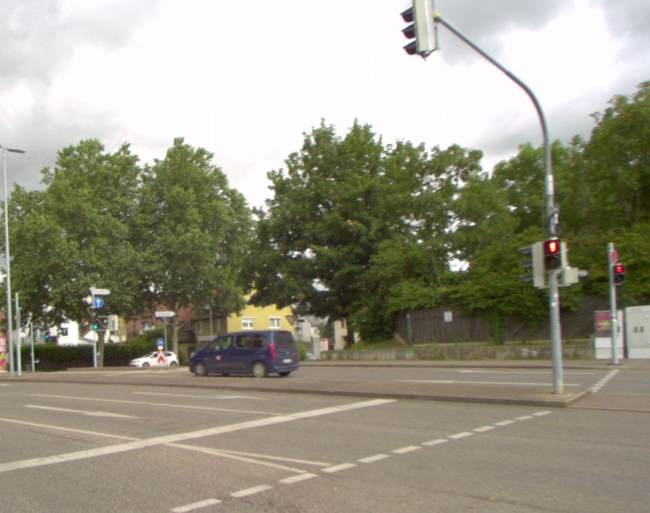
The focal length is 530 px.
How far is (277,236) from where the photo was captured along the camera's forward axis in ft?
113

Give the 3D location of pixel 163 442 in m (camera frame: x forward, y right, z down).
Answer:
(8.25, -2.71, 3.10)

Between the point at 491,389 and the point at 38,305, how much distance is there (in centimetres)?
3874

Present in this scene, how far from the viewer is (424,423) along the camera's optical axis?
1010cm

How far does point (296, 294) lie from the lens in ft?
102

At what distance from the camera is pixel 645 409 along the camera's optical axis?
11.2 meters

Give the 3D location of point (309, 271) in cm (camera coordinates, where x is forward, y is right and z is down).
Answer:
(3216, -118, 91)

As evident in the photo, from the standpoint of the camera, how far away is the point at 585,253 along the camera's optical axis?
23.9m

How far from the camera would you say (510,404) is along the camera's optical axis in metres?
11.7

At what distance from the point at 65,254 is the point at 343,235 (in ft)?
68.1

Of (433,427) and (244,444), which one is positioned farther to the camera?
(433,427)

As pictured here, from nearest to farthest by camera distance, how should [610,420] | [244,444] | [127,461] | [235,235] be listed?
[127,461] → [244,444] → [610,420] → [235,235]

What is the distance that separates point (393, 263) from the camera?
27.6 meters

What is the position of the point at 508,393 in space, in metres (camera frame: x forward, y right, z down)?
(13.08, 4.01, 3.19)

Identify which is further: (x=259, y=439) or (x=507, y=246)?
(x=507, y=246)

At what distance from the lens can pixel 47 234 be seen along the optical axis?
125 feet

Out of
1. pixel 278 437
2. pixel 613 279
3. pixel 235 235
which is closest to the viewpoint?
pixel 278 437

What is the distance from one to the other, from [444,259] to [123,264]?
24248 millimetres

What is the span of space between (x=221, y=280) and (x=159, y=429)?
37.0 m

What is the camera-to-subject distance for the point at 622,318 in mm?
21283

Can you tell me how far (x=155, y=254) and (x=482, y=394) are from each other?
36.1 m

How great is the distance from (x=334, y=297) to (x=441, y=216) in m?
8.67

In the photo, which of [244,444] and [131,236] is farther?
[131,236]
